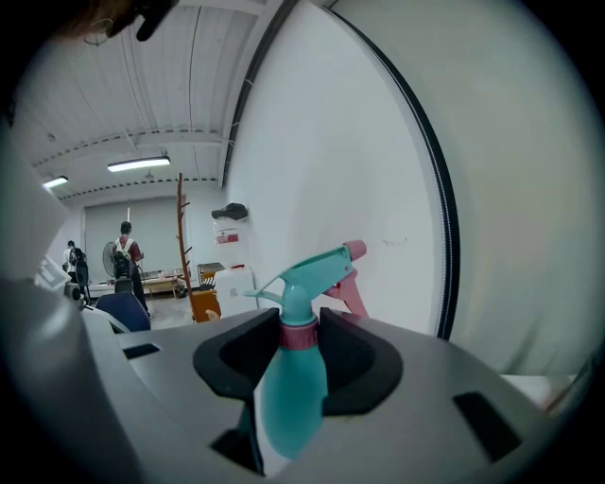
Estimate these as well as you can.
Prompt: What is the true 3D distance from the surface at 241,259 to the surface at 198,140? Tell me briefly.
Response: It comes to 2.2 metres.

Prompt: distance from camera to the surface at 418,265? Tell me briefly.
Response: 0.2 metres.

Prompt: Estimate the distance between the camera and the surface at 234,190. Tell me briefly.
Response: Close to 1.8 metres.

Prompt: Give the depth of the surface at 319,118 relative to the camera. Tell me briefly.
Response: It's roughly 0.3 metres from the lens.

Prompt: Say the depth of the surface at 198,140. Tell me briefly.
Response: It's about 1.7 metres away.

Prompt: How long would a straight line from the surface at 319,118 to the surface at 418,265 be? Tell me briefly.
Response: I get 0.4 metres.

